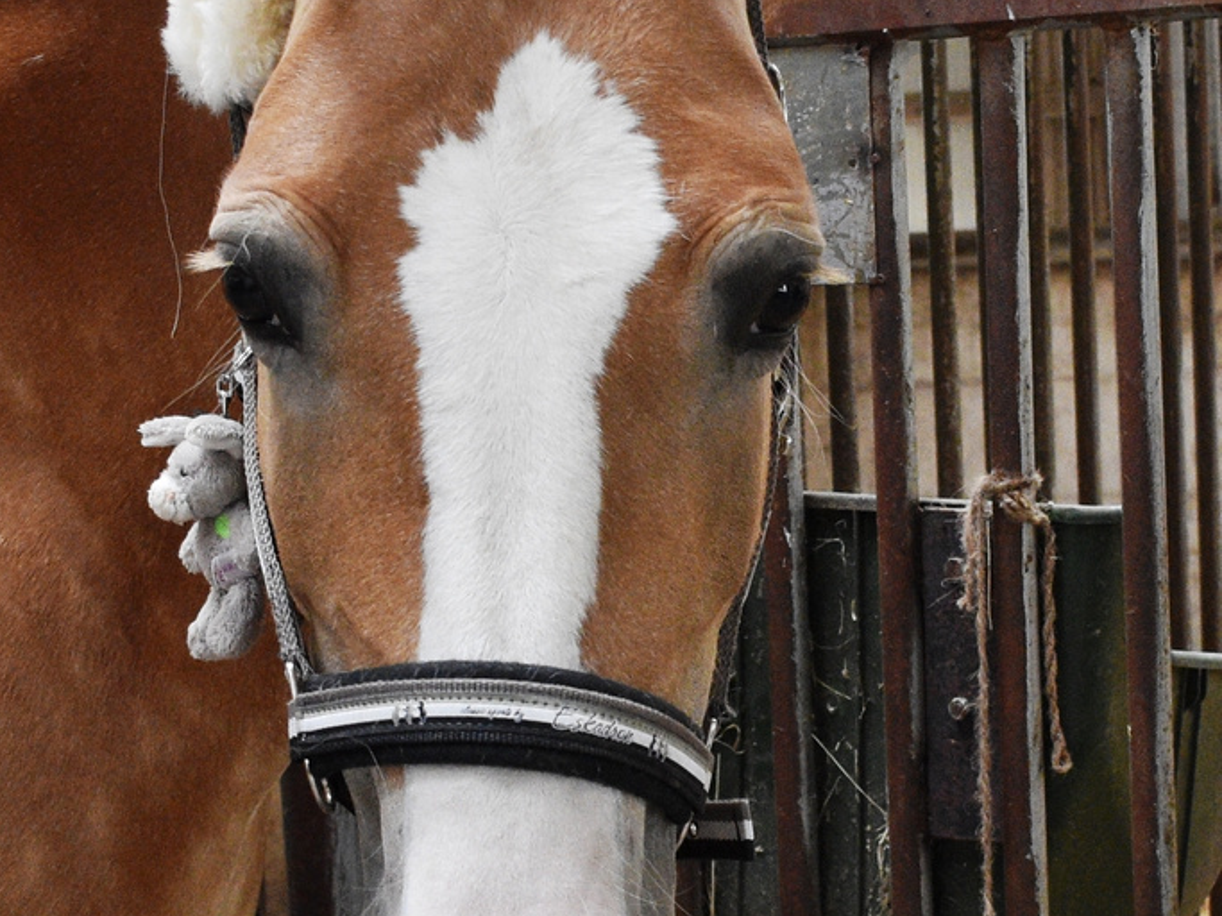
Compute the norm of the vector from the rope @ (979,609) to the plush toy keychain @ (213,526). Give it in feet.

1.2 feet.

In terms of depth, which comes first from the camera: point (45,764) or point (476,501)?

Point (476,501).

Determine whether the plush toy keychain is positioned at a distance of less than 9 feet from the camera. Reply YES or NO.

YES.

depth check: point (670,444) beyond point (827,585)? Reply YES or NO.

NO.

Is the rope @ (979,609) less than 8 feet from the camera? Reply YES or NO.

YES.

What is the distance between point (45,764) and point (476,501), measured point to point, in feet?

1.1 feet.

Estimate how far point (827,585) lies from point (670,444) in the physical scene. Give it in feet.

1.3 feet.

